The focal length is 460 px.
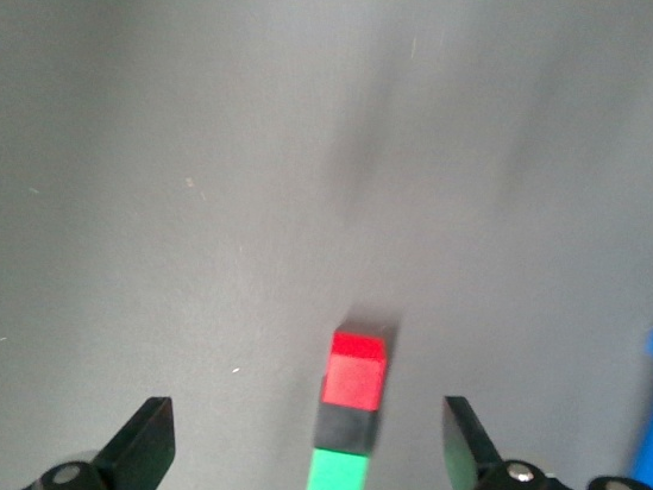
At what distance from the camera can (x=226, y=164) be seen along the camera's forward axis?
0.296 m

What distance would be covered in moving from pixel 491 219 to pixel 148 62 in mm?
238

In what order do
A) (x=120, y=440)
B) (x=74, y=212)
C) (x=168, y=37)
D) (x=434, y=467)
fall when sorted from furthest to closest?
1. (x=434, y=467)
2. (x=74, y=212)
3. (x=168, y=37)
4. (x=120, y=440)

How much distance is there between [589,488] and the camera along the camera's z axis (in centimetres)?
10.0

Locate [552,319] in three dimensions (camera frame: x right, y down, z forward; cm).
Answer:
(15.1, 5.0, 30.4)

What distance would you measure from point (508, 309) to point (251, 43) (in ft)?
0.777

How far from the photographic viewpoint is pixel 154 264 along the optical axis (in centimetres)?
31.0

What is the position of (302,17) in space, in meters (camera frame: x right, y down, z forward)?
(-0.014, -0.137, 0.278)

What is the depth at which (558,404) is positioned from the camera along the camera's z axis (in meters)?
0.315

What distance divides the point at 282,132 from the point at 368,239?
87 millimetres

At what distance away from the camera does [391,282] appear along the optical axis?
305 millimetres

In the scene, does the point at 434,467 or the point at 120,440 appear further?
the point at 434,467

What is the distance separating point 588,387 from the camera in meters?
0.311

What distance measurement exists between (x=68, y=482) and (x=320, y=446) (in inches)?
8.36

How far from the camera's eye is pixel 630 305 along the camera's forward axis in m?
0.300

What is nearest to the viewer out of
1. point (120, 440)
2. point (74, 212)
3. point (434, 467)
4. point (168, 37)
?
point (120, 440)

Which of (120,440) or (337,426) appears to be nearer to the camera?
(120,440)

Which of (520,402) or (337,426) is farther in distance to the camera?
(520,402)

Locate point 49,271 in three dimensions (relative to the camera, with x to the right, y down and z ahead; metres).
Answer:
(-0.190, 0.018, 0.314)

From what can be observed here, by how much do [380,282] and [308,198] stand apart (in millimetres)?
73

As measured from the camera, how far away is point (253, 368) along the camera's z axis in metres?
0.320

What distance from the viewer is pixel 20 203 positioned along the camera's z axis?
12.07 inches

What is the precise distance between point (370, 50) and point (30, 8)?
21.1cm
